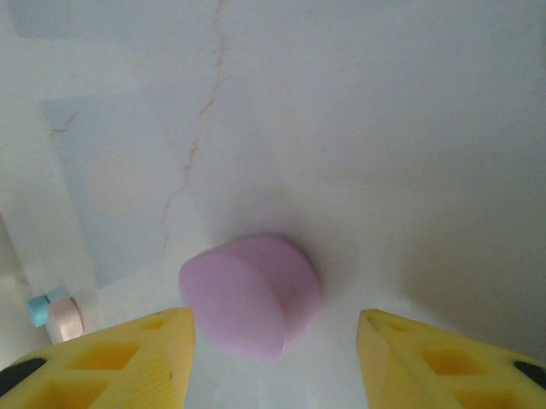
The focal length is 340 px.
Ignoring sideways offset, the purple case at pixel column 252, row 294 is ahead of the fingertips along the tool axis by 13 mm.
